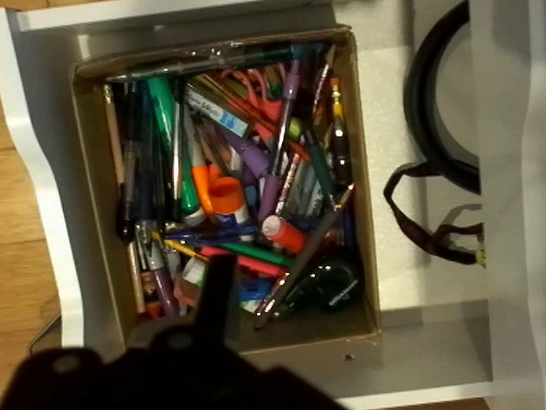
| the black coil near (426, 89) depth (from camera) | 53 centimetres |
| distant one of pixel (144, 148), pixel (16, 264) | pixel (16, 264) |
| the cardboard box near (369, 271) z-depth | 48 centimetres |
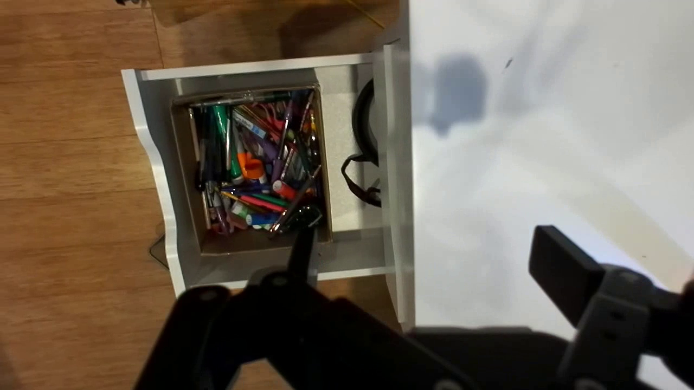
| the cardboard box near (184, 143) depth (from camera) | 56 centimetres |
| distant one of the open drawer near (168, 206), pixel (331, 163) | pixel (331, 163) |
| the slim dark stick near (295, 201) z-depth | 61 centimetres |
